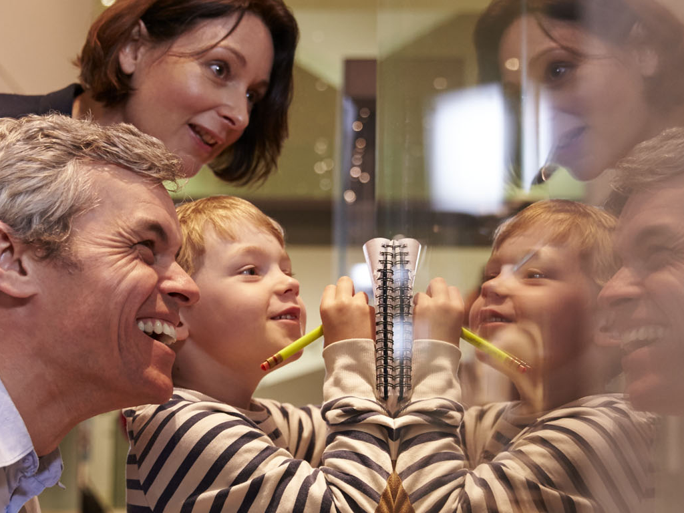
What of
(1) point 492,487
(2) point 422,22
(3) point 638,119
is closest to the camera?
(3) point 638,119

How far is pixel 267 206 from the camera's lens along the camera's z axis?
5.03ft

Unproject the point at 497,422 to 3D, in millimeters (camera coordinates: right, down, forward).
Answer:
(113, 121, 659)

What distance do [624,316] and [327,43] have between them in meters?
1.35

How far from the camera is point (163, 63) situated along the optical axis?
1253 millimetres

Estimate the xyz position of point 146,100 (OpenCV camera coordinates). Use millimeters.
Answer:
(-275, -220, 1245)

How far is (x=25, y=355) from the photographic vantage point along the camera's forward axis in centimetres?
85

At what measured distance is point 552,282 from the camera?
613 millimetres

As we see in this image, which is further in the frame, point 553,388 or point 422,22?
point 422,22

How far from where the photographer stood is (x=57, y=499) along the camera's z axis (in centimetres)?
400

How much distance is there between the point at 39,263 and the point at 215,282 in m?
0.19

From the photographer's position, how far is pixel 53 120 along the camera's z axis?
36.5 inches

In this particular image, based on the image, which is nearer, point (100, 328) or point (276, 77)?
point (100, 328)

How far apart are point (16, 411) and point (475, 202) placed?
0.47 meters

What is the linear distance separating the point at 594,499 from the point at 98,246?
52 cm

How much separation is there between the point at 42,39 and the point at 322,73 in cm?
117

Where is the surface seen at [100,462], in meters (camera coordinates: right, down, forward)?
(-1.22, 1.04, 4.44)

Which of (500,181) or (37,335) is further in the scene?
(37,335)

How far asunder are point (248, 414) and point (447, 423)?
29cm

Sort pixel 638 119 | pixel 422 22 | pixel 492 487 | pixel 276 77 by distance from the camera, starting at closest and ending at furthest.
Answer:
pixel 638 119 < pixel 492 487 < pixel 422 22 < pixel 276 77

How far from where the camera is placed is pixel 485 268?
67 cm

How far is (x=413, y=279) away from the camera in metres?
0.78

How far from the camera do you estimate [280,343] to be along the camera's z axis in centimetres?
92
